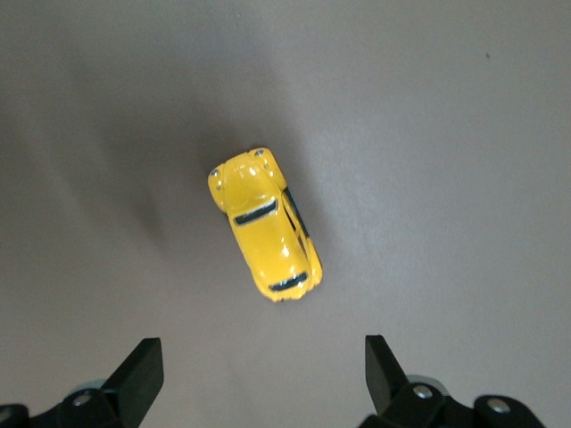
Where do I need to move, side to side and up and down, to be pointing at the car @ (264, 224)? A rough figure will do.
0 inches to the left, 2 inches up
